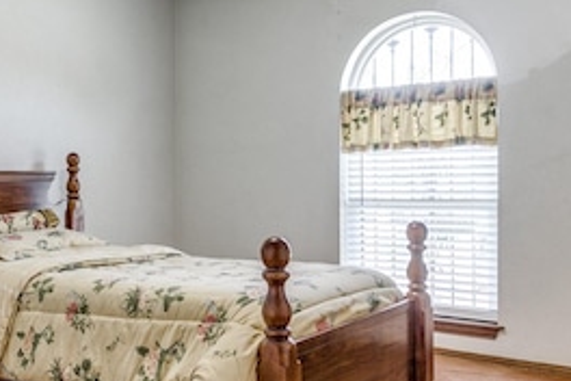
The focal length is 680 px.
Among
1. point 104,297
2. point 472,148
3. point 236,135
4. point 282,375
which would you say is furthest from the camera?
point 236,135

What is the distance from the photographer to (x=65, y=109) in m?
4.44

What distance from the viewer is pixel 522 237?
4151 mm

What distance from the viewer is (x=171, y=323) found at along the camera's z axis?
7.75ft

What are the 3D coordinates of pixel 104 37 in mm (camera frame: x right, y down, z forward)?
(-1317, -1105, 4780)

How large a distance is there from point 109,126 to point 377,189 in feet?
6.36

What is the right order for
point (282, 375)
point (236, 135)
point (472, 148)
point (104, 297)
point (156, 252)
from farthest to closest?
point (236, 135) → point (472, 148) → point (156, 252) → point (104, 297) → point (282, 375)

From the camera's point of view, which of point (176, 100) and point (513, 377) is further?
point (176, 100)

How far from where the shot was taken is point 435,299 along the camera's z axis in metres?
4.52

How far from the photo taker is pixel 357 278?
9.23 feet

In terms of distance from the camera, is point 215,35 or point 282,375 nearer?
point 282,375

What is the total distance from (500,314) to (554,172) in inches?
34.6

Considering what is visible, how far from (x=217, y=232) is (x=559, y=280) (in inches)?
91.7

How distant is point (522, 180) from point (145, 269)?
232 cm

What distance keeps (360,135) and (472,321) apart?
1.36 metres

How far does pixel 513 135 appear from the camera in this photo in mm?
4164

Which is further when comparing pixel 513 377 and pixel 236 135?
pixel 236 135

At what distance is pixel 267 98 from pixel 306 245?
3.63ft

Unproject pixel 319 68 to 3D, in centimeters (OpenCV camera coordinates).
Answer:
(21, -84, 479)

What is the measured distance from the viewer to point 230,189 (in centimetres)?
513

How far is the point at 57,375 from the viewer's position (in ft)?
8.47

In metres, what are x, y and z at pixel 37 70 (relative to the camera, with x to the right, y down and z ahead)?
(-1.62, -0.78, 4.23)

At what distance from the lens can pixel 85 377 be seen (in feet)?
8.19
